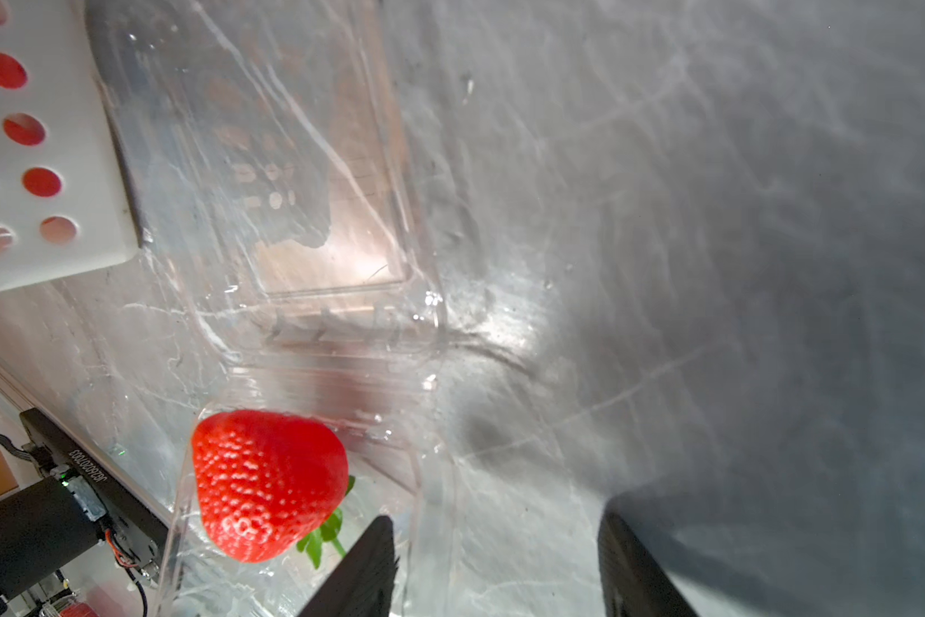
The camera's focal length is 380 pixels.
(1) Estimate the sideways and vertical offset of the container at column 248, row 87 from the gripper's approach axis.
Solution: left by 2.7 inches, then up by 3.7 inches
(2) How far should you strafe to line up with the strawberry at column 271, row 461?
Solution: left by 2.7 inches
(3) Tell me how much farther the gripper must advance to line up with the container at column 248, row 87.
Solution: 2.1 inches
